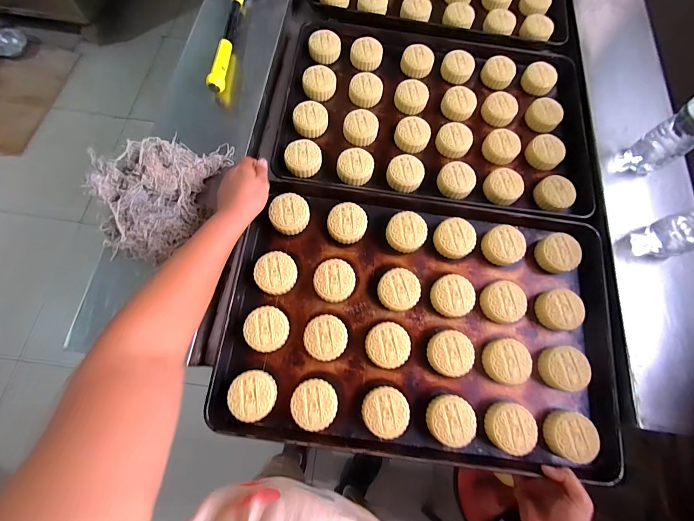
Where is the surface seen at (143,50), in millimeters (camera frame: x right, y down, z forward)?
(-1191, -1232, 1876)

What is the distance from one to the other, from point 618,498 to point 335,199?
113.7 centimetres

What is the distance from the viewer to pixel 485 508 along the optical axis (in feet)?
2.516

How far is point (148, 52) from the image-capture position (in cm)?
186.8

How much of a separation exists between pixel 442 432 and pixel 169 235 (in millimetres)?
488

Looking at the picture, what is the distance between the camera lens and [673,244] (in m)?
0.522

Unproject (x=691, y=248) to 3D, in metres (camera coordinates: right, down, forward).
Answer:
(0.543, -0.019, 0.505)

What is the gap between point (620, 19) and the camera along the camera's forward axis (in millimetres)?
734

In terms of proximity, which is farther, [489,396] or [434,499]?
[434,499]

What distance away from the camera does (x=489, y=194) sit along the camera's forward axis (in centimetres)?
59.2

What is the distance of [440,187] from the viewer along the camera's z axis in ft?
1.958

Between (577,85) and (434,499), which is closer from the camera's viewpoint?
(577,85)

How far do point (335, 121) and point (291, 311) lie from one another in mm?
390

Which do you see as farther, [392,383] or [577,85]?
[577,85]

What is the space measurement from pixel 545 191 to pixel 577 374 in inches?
12.44

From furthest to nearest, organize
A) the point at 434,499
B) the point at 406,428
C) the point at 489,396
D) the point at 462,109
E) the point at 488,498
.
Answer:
the point at 434,499 → the point at 488,498 → the point at 462,109 → the point at 489,396 → the point at 406,428

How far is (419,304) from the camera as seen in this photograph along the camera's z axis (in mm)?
532

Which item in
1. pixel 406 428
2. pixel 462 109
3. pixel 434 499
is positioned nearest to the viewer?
pixel 406 428

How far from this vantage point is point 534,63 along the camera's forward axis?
26.45 inches

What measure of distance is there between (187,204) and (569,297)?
0.623 metres

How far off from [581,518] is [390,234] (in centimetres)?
44.8

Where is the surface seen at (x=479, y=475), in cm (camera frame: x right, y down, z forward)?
(32.1, 51.8, 77.3)

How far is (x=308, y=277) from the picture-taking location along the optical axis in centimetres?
53.4
